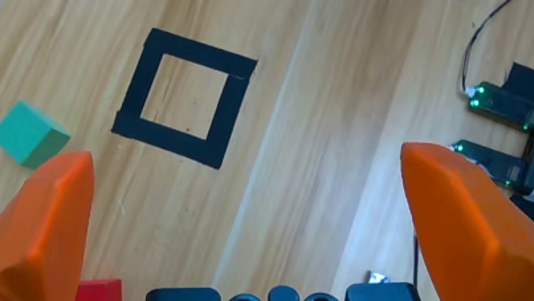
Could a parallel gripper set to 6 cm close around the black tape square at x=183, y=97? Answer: nope
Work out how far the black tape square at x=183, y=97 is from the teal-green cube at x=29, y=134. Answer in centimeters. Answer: It's about 13.3 cm.
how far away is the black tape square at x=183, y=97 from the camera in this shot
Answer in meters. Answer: It's 0.462 m away.
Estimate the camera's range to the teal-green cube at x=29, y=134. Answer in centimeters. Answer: Its depth is about 43.0 cm.
